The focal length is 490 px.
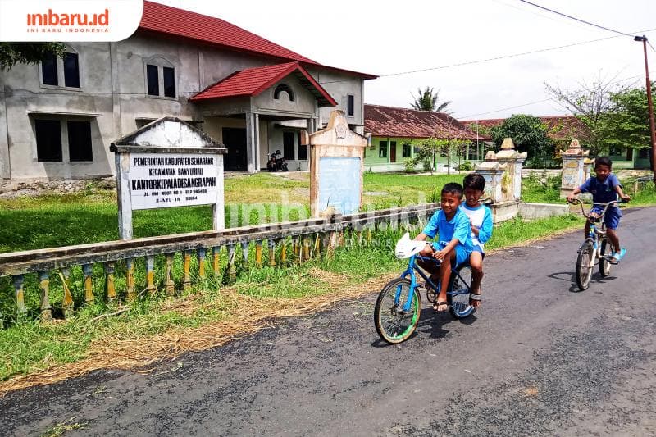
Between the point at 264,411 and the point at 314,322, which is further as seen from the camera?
the point at 314,322

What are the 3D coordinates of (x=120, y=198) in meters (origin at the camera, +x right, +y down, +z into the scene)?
(-2.41, -0.24, 5.67)

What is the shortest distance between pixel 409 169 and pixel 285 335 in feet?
106

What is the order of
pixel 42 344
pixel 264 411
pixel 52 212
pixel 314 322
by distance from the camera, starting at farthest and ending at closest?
pixel 52 212 → pixel 314 322 → pixel 42 344 → pixel 264 411

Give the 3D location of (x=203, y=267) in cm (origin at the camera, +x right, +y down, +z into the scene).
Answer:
(-147, 58, 576)

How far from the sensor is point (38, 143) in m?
18.1

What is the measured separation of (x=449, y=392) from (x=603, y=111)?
116 ft

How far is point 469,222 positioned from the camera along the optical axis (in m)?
4.57

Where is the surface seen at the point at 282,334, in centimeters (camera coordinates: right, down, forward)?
(-43, 109, 455)

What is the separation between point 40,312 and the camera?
4.59 metres

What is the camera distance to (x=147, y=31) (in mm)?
20000

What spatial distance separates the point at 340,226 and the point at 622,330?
12.9ft

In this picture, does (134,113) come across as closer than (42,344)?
No

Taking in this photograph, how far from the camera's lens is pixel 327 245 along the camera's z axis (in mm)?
7344

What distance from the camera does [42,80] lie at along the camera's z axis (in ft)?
58.5

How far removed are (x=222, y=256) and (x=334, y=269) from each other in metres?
1.58

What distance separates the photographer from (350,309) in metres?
5.31

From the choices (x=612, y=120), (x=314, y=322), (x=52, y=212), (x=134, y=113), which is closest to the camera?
(x=314, y=322)

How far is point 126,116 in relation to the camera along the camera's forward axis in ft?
66.3

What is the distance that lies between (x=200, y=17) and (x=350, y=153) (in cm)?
2141

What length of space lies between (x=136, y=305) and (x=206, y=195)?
6.47ft

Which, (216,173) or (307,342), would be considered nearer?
(307,342)

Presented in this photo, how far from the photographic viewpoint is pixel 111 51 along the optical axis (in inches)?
766
